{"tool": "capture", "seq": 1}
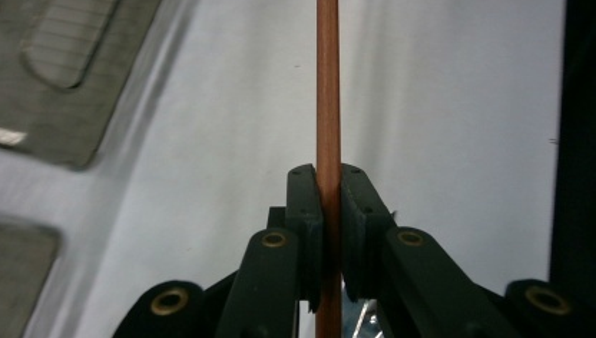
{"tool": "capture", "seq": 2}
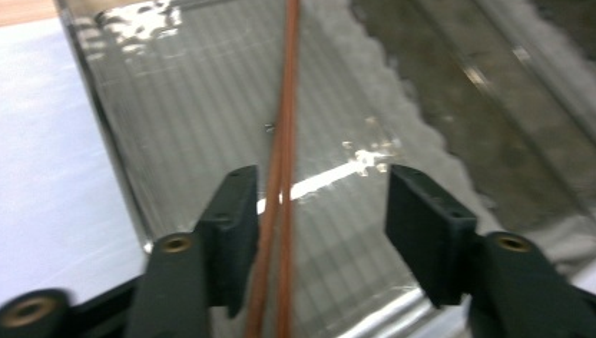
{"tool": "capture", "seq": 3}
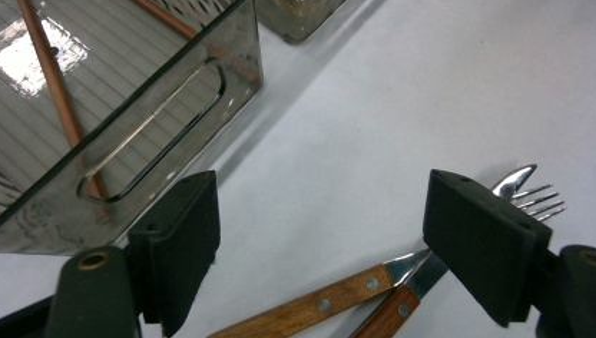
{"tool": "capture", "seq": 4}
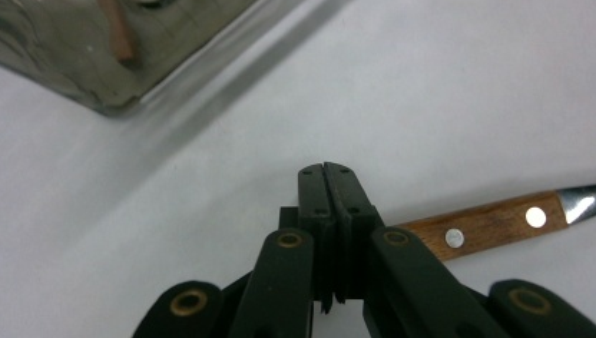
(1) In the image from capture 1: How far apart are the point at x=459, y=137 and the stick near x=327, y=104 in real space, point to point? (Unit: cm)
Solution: I get 10.5 cm.
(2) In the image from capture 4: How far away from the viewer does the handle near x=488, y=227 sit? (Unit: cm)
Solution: That's 10.0 cm.
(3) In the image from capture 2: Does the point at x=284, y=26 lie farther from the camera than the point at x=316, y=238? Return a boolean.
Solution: True
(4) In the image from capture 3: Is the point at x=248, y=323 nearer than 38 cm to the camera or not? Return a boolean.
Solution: True
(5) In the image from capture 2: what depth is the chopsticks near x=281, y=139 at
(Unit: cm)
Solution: About 19.6 cm.
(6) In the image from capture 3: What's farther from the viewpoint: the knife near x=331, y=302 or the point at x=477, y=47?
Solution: The farther one is the point at x=477, y=47.
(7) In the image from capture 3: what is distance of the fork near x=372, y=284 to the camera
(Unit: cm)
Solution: Roughly 16.1 cm.
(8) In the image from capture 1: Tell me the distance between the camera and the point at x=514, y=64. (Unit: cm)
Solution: The camera is 17.5 cm from the point at x=514, y=64.
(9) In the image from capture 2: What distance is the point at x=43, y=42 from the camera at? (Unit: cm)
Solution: The depth is 19.6 cm.
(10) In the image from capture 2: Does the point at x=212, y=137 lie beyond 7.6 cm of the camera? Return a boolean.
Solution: True
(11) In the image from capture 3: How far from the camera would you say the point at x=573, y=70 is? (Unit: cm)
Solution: 21.6 cm from the camera.
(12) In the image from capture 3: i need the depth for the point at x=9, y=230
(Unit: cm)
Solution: That's 10.9 cm.
